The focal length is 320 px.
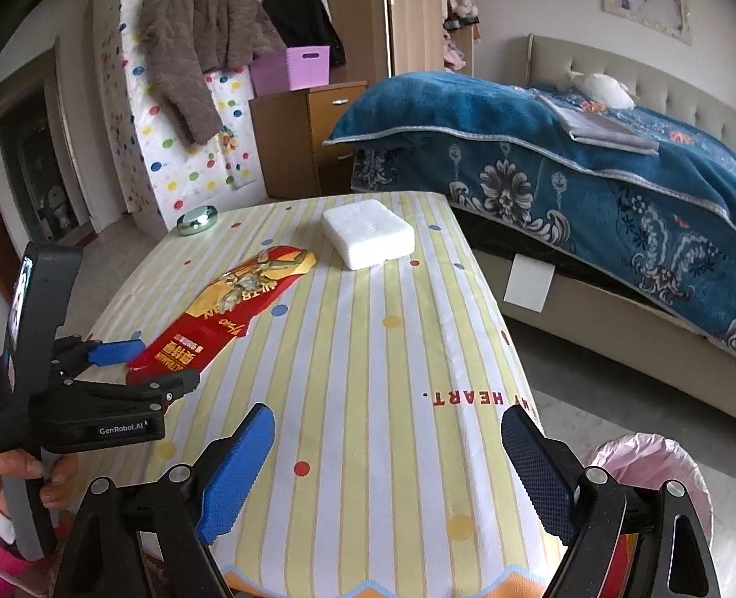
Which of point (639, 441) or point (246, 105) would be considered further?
point (246, 105)

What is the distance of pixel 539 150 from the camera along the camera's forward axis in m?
0.356

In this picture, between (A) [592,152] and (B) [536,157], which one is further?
(B) [536,157]

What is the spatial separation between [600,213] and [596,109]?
1520 millimetres

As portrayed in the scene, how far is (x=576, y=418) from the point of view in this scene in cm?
54.3

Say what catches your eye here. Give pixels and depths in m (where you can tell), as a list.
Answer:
- carton (229, 308): 0.262 m
- blue cover (615, 181): 0.325 m
- pink-lined bin (649, 462)

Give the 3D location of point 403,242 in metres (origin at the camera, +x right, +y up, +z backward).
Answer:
(0.033, 0.053, -0.293)

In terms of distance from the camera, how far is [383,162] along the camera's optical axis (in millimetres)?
576

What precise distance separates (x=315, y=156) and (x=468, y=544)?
4.705 ft

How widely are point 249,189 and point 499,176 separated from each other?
4.666 feet

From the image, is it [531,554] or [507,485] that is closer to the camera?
[531,554]

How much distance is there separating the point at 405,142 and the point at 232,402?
0.461 metres

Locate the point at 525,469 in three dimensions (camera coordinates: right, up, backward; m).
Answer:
(0.049, -0.053, -0.080)

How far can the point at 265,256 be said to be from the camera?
12.28 inches

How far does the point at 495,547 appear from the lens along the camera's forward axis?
0.108 metres

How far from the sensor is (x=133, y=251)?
4.819ft

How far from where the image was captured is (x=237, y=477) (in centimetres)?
7.7

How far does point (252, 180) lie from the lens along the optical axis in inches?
60.32
